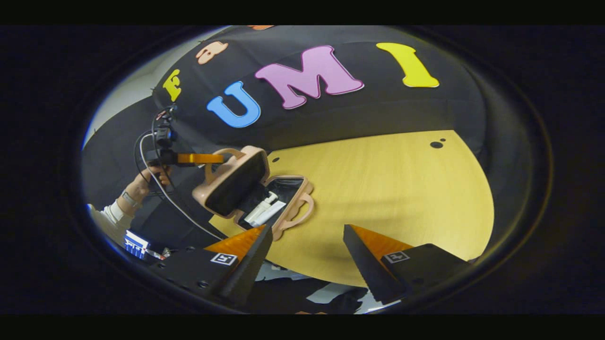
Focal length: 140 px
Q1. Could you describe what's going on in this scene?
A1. A gripper with two dark, orange-topped fingers faces a light wooden table, where an open brown case with a dark interior holds something white. A person's hand is visible on the left near another device with an orange part. Colourful letters decorate the dark backdrop behind the table.

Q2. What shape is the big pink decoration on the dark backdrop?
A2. The letter M

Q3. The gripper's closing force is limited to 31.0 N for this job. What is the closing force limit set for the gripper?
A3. 31.0 N

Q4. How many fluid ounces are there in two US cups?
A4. Two US cups equal 16 US fluid ounces.

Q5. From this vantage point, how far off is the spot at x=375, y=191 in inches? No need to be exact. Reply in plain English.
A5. The camera is separated from the spot at x=375, y=191 by 16 inches.

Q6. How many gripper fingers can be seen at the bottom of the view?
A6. Two

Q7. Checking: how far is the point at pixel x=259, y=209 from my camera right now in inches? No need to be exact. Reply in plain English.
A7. The distance from the camera to the point at pixel x=259, y=209 comes out to 21 inches.

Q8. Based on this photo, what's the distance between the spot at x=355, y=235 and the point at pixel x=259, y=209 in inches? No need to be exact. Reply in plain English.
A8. In the real scene, the spot at x=355, y=235 and the point at pixel x=259, y=209 are separated by 19 inches, point to point.

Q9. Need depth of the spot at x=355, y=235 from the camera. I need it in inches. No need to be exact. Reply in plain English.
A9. The z-distance from the camera to the spot at x=355, y=235 is 5 inches.

